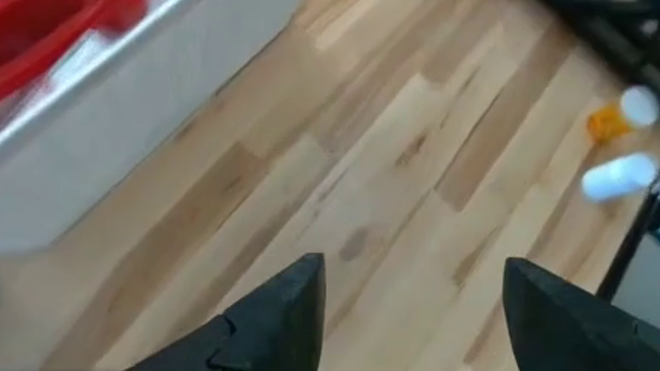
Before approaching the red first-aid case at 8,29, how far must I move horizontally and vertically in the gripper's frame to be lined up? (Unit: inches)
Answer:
left: 11.5 inches and up: 2.0 inches
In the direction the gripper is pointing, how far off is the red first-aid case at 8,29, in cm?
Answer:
28.7 centimeters
